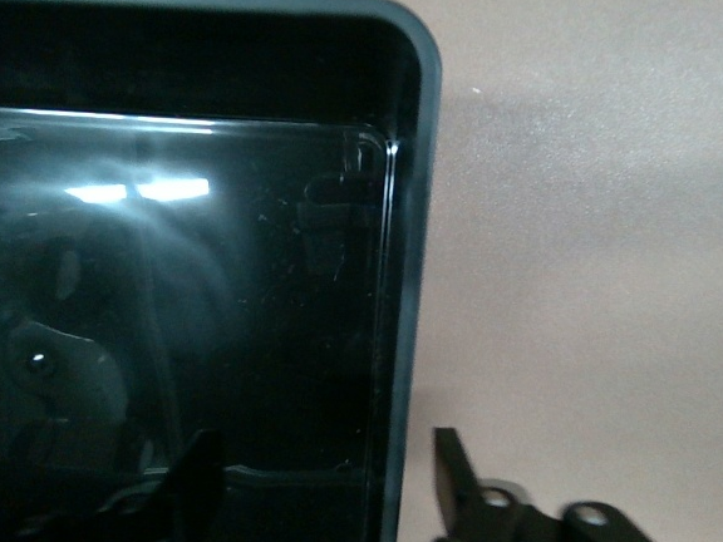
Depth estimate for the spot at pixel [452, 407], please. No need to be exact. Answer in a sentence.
It's about 21cm away.
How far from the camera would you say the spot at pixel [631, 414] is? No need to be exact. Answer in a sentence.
I'd estimate 20cm.
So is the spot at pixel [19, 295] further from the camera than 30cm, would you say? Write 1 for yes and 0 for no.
0
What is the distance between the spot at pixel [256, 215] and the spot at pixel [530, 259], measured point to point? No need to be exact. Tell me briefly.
About 11cm, straight-line.
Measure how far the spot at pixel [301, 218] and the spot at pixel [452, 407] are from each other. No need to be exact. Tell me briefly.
10cm or so.
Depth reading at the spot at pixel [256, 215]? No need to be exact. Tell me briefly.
Roughly 19cm from the viewpoint.
